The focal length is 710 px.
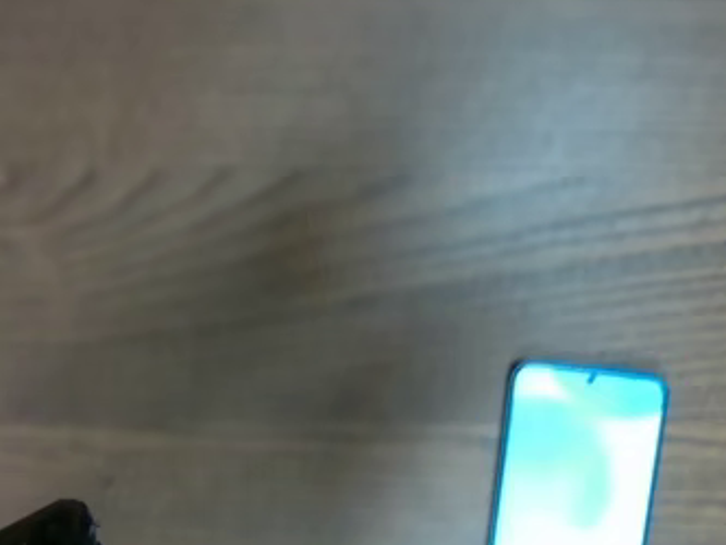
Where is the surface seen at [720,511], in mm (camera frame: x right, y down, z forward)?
(178, 119, 330)

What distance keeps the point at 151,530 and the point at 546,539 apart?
19.1 centimetres

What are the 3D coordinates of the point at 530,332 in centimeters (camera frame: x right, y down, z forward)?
(8.0, 2.9, 33.1)

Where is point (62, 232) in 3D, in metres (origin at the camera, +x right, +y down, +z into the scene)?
(-0.137, -0.018, 0.346)

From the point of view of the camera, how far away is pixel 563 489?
328 mm

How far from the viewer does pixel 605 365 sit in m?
0.33

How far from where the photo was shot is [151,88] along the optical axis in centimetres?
33.7

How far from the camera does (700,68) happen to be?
315mm

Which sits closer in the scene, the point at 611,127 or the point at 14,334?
the point at 611,127

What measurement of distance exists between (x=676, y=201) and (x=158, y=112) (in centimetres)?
24.4

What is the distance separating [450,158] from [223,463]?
18.1cm

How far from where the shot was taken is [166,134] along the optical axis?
33.8 cm

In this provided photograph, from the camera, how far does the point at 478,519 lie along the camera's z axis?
34.0 centimetres

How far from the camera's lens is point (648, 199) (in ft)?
1.06

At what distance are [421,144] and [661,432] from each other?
17.9 centimetres

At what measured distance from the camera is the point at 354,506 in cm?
34.5

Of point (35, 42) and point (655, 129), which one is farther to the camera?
point (35, 42)

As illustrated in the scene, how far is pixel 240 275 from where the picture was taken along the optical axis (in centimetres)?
34.0

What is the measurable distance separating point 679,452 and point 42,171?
33.0 cm

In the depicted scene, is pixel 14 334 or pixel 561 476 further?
pixel 14 334

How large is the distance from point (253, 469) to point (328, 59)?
0.644 feet
